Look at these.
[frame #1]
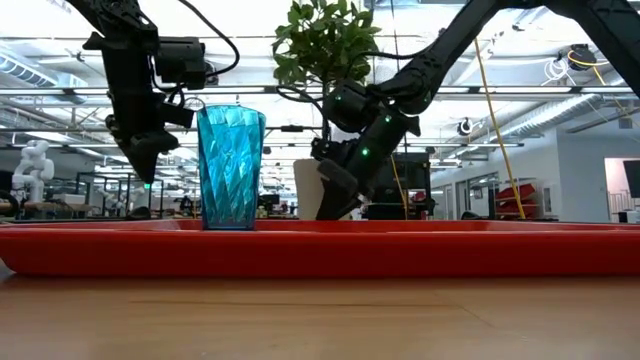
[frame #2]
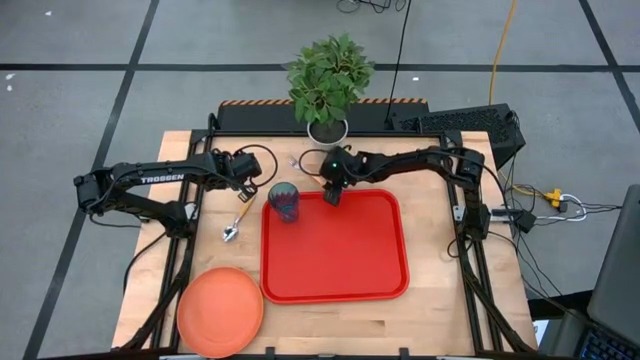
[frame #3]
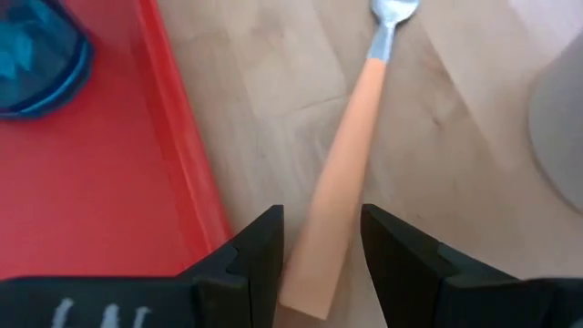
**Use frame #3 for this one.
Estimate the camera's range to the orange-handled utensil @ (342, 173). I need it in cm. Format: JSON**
{"estimate_cm": 11.7}

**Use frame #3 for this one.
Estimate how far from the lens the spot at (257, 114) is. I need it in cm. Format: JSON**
{"estimate_cm": 13.3}

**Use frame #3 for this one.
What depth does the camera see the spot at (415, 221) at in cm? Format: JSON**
{"estimate_cm": 11.8}

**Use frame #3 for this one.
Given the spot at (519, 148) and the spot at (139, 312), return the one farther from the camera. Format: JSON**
{"estimate": "spot at (519, 148)"}

